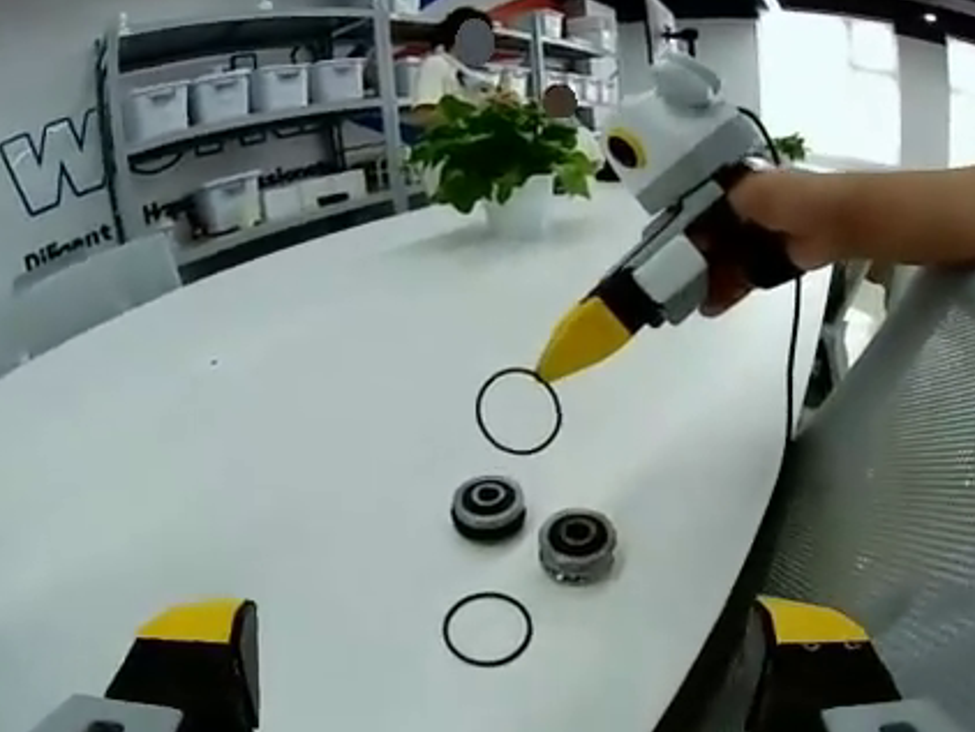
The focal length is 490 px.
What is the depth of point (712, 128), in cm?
21.0
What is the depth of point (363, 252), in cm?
97.3
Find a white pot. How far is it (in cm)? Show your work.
Position in the image: (518, 220)
Endpoints: (486, 206), (548, 206)
Apparent size = 548 − 486 = 62 px
True size ≈ 12.4 cm
Depth = focal length × true size / apparent size = 490 × 12.4 / 62 = 98.0 cm
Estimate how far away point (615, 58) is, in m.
4.033
